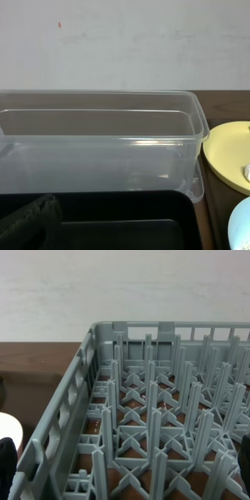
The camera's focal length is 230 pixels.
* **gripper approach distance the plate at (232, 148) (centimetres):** 25.8
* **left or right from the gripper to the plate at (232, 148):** right
